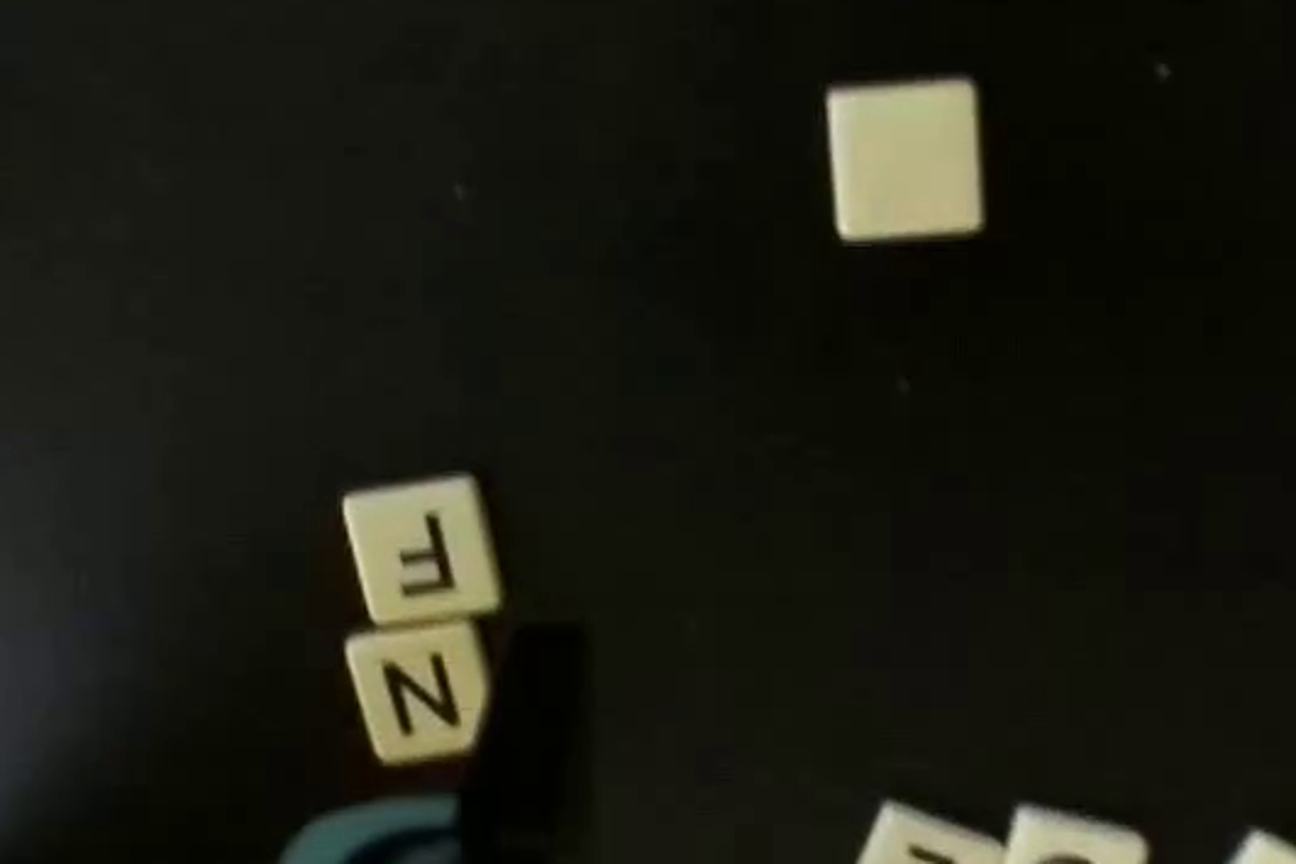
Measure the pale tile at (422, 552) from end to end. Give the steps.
True size ≈ 2.0 cm
Endpoints: (356, 566), (490, 539)
Size in the image = sqrt((490 - 356)^2 + (566 - 539)^2) = 137 px
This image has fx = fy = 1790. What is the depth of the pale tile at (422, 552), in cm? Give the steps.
Distance = focal length * true size / size in the image = 1790 * 2.0 / 137 = 26.1 cm
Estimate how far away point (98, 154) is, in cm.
24.3
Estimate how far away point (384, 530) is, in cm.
25.2
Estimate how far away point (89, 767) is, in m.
0.270
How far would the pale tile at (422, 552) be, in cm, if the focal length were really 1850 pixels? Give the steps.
Distance = focal length * true size / size in the image = 1850 * 2.0 / 137 = 27.0 cm
